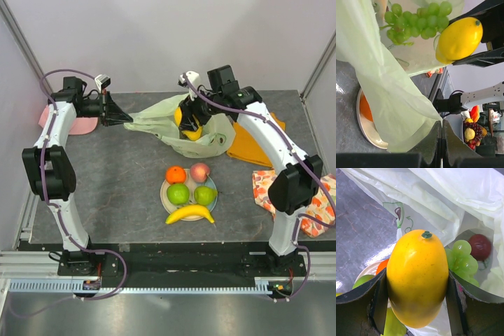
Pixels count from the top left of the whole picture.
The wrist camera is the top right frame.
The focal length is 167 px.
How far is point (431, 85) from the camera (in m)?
0.780
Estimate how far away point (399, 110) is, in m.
0.171
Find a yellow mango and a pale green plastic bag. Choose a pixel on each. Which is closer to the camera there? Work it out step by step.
Yellow mango: at (459, 39), depth: about 23.7 cm
Pale green plastic bag: at (377, 76), depth: about 16.6 cm
Depths: 16.6 < 23.7
Closer: pale green plastic bag
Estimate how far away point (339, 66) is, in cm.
33.5
